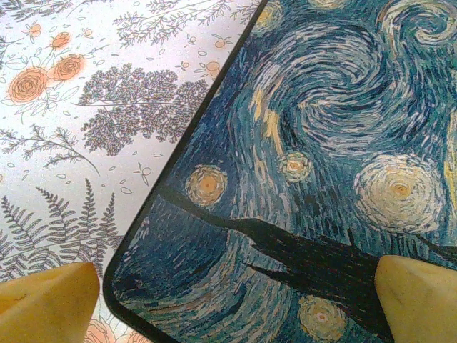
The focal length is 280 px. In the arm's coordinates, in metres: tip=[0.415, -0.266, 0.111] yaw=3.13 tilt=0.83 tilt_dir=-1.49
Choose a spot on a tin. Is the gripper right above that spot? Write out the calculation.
Tin: at (320, 142)
Spot straight below the gripper: (238, 274)
Gap right in the picture ≈ 0.035 m
Gap up in the picture ≈ 0.050 m
Picture right, in the arm's axes = (cos(yaw), sin(yaw)) = (cos(3.13), sin(3.13)) = (-1.000, 0.012)
Picture up, in the arm's axes = (-sin(yaw), cos(yaw)) = (-0.012, -1.000)
Move = gap right × picture right + gap up × picture up = 0.035 × (-1.000, 0.012) + 0.050 × (-0.012, -1.000) = (-0.036, -0.050) m
Target = tip + move = (0.415, -0.266) + (-0.036, -0.050) = (0.379, -0.316) m
Length of the move = √((-0.036)² + (-0.050)²) = 0.062 m
Lined up (within 0.02 m)? 0.062 ≥ 0.02, so no
